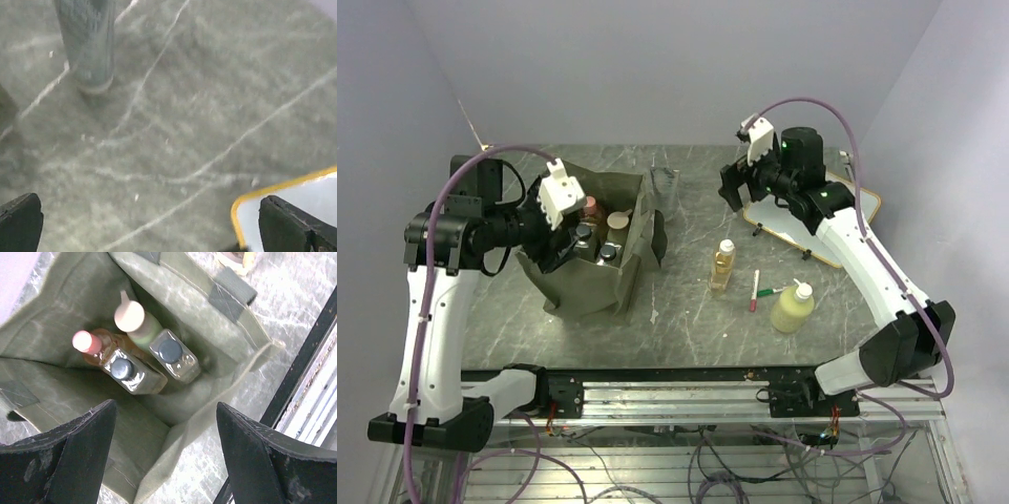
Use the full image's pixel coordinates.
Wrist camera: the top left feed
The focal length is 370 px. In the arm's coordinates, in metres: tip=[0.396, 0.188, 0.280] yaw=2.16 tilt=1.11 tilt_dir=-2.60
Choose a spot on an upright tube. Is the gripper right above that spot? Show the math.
Upright tube: pixel (80, 8)
Going straight down, the gripper lands at: (136, 226)
Error right in the picture ≈ -0.053 m
Error up in the picture ≈ 0.164 m
Picture right, in the arm's axes = (cos(yaw), sin(yaw)) = (cos(2.16), sin(2.16)) = (-0.556, 0.831)
Picture up, in the arm's axes = (-sin(yaw), cos(yaw)) = (-0.831, -0.556)
Move = error right × picture right + error up × picture up = -0.053 × (-0.556, 0.831) + 0.164 × (-0.831, -0.556) = (-0.107, -0.135) m
Goal = tip + move = (0.396, 0.188) + (-0.107, -0.135) = (0.289, 0.053) m
Length of the move = √((-0.107)² + (-0.135)²) = 0.172 m
Lined up (within 0.02 m)? 0.172 ≥ 0.02, so no
